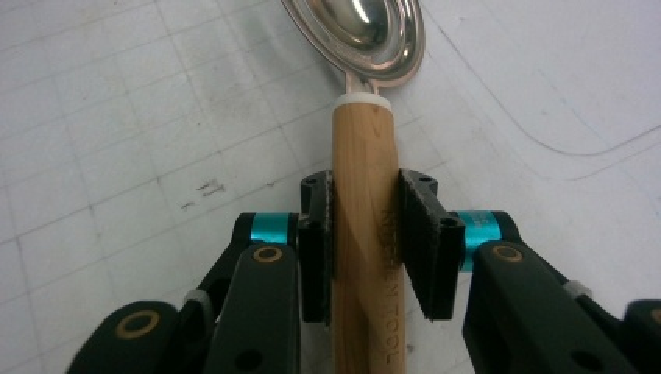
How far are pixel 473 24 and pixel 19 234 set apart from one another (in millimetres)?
186

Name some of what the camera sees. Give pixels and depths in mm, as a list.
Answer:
- metal ladle (359, 47): 109 mm

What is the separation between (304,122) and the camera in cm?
12.5

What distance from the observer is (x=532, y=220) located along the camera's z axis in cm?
11.5

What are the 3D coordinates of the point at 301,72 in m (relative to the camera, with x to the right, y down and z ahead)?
(-0.011, -0.045, 0.132)

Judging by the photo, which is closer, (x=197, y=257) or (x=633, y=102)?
(x=197, y=257)

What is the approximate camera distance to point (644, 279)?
109 mm

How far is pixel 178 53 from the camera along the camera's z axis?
0.134m

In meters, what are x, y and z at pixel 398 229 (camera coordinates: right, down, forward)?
(0.017, 0.011, 0.085)

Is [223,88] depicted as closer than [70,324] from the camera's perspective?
No

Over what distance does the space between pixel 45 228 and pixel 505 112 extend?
0.167 metres

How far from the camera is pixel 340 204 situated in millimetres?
85

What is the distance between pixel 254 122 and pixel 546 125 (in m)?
0.109

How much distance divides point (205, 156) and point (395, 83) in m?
0.070

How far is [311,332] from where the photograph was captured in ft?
0.335

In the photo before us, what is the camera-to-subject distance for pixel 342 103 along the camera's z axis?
0.095 meters

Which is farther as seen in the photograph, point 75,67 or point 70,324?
point 75,67

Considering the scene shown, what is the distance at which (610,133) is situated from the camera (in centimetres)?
12.6
